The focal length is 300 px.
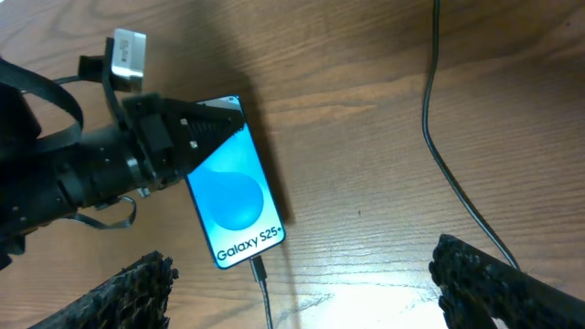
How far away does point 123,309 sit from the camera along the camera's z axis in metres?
0.07

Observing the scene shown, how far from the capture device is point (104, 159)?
217 mm

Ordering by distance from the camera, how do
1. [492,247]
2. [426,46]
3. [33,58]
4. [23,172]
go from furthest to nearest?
[33,58] → [426,46] → [492,247] → [23,172]

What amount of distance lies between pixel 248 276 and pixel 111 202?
6.71 inches

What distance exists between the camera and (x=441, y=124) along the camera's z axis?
272 millimetres

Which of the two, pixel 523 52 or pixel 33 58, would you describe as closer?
pixel 523 52

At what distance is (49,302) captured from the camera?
0.46 metres

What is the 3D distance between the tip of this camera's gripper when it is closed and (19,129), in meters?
0.20

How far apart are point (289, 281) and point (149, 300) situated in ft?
0.86

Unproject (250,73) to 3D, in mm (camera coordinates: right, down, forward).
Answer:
(-45, -103, 341)

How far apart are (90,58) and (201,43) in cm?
15.3

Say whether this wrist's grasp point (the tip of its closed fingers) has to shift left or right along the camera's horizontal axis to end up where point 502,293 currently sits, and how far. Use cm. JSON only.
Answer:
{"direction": "right", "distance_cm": 4.8}

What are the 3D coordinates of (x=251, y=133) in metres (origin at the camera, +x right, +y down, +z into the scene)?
(-0.039, -0.030, 0.306)

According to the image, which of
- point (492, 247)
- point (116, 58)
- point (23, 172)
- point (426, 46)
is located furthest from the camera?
point (426, 46)

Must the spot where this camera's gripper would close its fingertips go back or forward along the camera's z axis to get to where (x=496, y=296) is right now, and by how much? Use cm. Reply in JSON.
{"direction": "back", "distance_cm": 2.8}

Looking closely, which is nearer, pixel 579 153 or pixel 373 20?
pixel 579 153

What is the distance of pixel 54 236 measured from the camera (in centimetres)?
45.5

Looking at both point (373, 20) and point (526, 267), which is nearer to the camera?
point (526, 267)

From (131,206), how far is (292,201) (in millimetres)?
233

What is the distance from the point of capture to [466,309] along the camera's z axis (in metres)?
0.07

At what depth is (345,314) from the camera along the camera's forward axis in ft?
0.98

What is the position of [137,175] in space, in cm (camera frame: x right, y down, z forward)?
(-11.7, 1.0, 22.8)

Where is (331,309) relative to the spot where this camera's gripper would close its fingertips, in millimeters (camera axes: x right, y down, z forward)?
(43, 116, 211)

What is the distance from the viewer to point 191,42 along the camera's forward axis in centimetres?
37.0

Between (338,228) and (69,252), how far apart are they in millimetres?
413

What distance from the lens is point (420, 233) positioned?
0.28 meters

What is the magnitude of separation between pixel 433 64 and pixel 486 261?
248mm
